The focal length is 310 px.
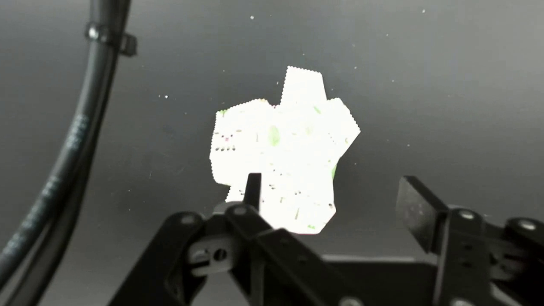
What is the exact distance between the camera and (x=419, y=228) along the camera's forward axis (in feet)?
0.470

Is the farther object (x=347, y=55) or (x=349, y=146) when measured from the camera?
(x=349, y=146)

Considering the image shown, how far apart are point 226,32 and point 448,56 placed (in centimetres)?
19.5

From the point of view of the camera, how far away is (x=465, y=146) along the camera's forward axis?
0.959ft

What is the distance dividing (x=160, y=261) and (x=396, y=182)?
0.264 meters

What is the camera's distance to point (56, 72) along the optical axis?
298 mm

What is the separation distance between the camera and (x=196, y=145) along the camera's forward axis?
0.308m

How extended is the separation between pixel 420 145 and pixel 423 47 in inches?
3.45

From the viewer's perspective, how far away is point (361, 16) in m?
0.268

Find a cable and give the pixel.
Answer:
(79,135)

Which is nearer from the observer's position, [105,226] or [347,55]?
[347,55]

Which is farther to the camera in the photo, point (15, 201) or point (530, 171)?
point (15, 201)

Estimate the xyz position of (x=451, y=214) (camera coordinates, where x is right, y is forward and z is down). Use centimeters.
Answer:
(7.0, 12.3, 2.4)

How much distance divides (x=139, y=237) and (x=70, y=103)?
5.98 inches

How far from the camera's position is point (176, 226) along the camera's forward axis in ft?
0.352

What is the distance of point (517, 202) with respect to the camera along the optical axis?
30.4 cm

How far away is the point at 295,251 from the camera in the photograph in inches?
3.54

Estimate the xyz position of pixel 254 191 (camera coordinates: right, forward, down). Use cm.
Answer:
(-0.8, 13.9, 1.7)
